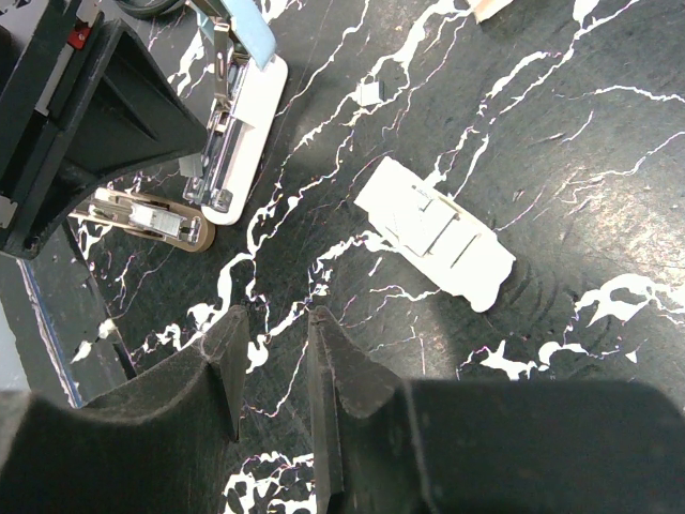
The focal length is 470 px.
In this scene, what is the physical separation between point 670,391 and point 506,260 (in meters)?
0.07

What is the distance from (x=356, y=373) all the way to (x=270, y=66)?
223 millimetres

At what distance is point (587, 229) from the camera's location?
19.7 centimetres

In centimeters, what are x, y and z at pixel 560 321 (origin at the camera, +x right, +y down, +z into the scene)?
(8.9, 2.7, 19.9)

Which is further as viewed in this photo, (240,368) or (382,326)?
(382,326)

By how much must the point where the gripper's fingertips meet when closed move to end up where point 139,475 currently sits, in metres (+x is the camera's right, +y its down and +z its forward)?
(-0.002, 0.007, -0.095)

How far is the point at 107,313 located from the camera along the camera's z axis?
1.133ft

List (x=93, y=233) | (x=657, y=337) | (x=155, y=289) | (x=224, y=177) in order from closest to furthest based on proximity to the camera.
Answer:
(x=657, y=337) < (x=224, y=177) < (x=155, y=289) < (x=93, y=233)

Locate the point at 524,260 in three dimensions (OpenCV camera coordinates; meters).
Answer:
(0.078, 0.002, 0.207)

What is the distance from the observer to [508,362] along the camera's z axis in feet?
0.68

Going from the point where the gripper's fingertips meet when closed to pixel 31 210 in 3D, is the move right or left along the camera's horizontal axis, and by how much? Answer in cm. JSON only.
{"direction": "left", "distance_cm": 8.8}

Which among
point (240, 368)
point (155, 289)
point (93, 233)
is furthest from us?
point (93, 233)

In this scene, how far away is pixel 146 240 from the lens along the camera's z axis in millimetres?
325

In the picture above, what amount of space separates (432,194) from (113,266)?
25.1 cm

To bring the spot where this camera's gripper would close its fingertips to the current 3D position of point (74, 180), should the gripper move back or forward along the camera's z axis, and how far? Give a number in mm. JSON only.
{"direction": "forward", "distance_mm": 24}

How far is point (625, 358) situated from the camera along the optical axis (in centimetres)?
18.8

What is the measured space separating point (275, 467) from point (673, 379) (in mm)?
194

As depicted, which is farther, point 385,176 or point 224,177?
point 224,177

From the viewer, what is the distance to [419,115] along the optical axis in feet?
0.77

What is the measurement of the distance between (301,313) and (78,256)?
227 millimetres

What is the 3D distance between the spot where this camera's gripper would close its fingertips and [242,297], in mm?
138

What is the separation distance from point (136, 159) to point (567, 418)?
0.21 metres

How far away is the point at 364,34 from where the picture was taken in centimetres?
25.1

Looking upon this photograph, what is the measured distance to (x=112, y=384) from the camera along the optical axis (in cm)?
33.7

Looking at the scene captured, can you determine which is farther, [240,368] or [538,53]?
[538,53]

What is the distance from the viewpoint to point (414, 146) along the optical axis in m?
0.23

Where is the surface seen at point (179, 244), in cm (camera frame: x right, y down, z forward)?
(-10.7, -0.8, 29.6)
